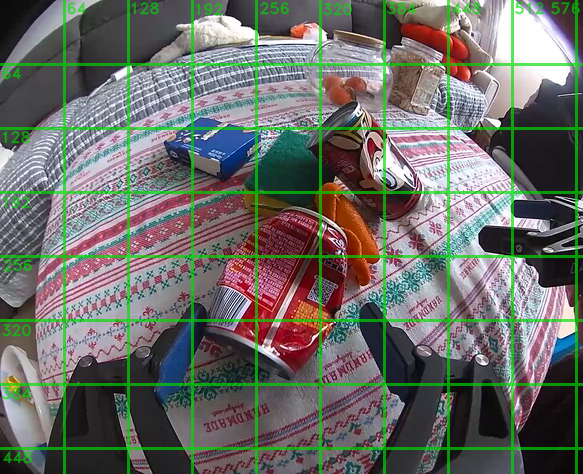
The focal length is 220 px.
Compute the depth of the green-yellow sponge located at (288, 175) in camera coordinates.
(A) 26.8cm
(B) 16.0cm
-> B
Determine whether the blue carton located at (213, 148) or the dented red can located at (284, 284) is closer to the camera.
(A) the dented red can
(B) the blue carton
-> A
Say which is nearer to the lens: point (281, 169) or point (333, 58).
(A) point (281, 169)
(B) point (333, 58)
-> A
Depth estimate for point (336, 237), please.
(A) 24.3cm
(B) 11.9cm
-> B
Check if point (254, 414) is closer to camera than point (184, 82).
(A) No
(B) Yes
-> B
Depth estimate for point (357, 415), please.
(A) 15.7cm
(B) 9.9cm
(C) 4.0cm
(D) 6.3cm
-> B
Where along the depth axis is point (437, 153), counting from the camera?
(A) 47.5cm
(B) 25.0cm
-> B
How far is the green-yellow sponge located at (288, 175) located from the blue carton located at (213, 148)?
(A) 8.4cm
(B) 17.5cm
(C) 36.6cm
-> A
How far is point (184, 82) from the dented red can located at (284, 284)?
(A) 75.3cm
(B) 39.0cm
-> B
